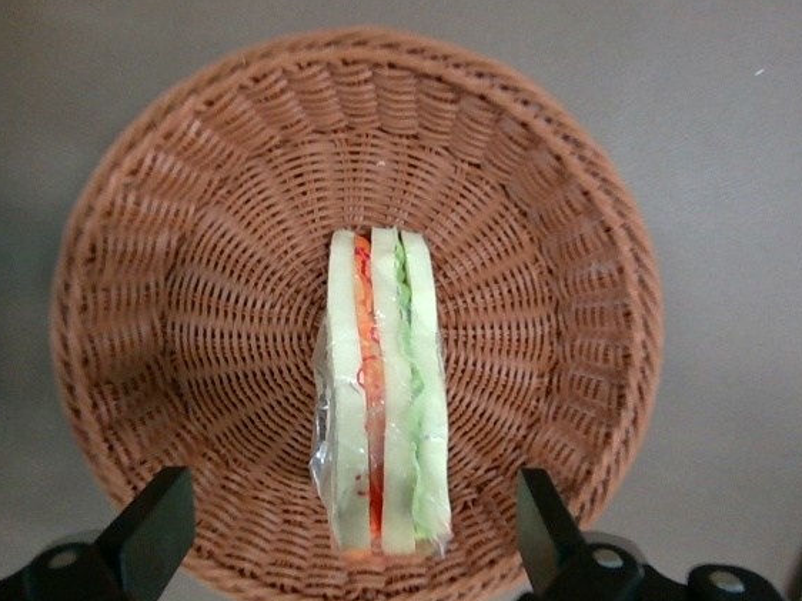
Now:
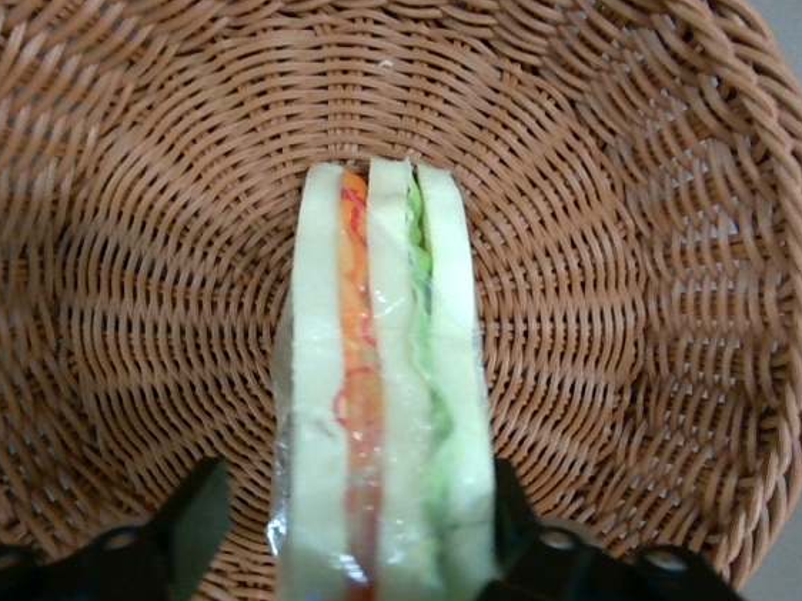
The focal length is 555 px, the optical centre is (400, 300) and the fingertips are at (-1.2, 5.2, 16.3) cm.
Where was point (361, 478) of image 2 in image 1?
[374, 413]
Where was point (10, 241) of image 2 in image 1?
[141, 280]
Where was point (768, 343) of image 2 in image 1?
[621, 341]
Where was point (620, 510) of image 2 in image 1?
[541, 455]
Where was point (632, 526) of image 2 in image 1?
[548, 464]
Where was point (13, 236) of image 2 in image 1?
[142, 276]
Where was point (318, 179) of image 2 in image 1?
[340, 241]
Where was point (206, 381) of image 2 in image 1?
[263, 370]
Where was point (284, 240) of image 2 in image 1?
[316, 277]
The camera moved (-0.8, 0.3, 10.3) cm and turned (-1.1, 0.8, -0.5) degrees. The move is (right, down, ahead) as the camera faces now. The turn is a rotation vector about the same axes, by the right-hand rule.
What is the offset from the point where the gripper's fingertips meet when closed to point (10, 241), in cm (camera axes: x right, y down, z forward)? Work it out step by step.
In image 1: (141, 280)
Lens distortion: small
Without the rotation = (141, 280) rotated by (1.1, -0.8, 0.5) degrees = (131, 267)
Disparity in x = 131 - 10 = 121 px
Pixels from centre = 131 - 400 = -269 px
Depth = (focal length · move right - pixels from centre · move ahead) / disparity = (555 · (-0.8) - (-269) · 10.3) / 121 = (-444 - (-2770.7)) / 121 = 2326.7 / 121 = 19.2 cm
Right of the camera = (x - centre x) · depth / focal length = (10 - 400) · 19.2 / 555 = -13.5 cm
Down from the camera = (y - centre y) · depth / focal length = (241 - 300) · 19.2 / 555 = -2.0 cm
Offset = (right, down, depth) - fingertips = (-13.5, -2.0, 19.2) - (-1.2, 5.2, 16.3) = (-12.3, -7.2, 2.9) cm
Between the fingers? no
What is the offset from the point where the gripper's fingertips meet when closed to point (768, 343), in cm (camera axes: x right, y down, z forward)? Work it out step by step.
In image 1: (621, 341)
Lens distortion: small
Without the rotation = (621, 341) rotated by (1.1, -0.8, 0.5) degrees = (611, 332)
Disparity in x = 611 - 768 = -157 px
Pixels from centre = 611 - 400 = 211 px
Depth = (focal length · move right - pixels from centre · move ahead) / disparity = (555 · (-0.8) - 211 · 10.3) / (-157) = (-444 - 2173.3) / (-157) = -2617.3 / (-157) = 16.7 cm
Right of the camera = (x - centre x) · depth / focal length = (768 - 400) · 16.7 / 555 = 11.1 cm
Down from the camera = (y - centre y) · depth / focal length = (343 - 300) · 16.7 / 555 = 1.3 cm
Offset = (right, down, depth) - fingertips = (11.1, 1.3, 16.7) - (-1.2, 5.2, 16.3) = (12.3, -3.9, 0.4) cm
Between the fingers? no
